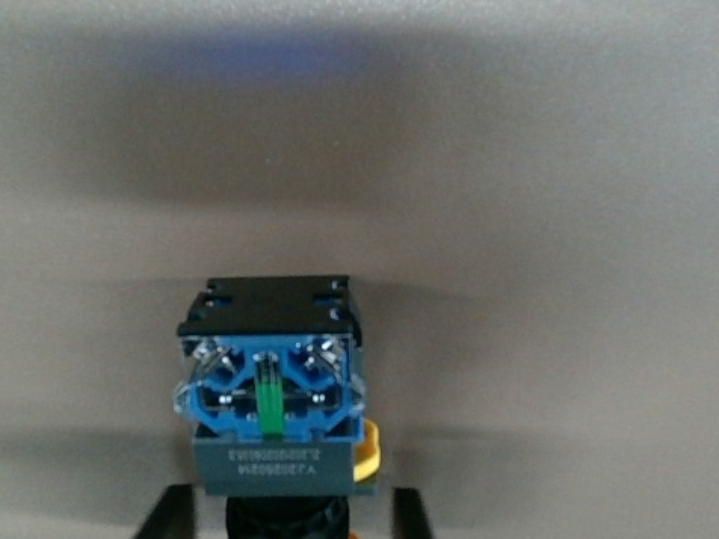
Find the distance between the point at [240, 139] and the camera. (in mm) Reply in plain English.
Its depth is about 121 millimetres.
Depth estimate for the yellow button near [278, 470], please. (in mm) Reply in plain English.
About 116 millimetres.
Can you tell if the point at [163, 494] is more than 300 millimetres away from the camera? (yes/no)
No.
